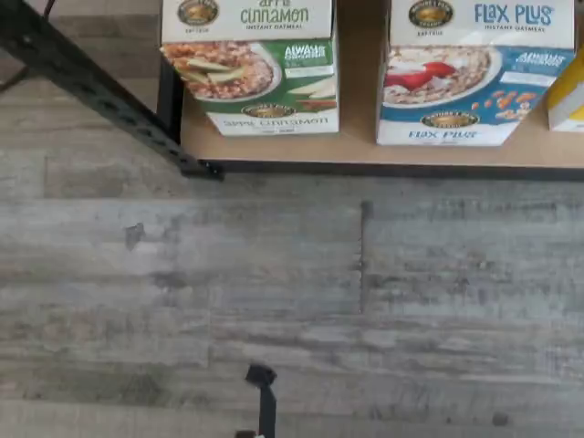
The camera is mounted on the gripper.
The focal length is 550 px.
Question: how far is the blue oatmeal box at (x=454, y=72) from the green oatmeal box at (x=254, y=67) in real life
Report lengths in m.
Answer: It's about 0.150m.

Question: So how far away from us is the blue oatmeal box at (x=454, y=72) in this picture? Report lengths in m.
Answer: 0.410m, roughly.

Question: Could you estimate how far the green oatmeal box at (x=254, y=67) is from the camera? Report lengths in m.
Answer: It's about 0.416m away.

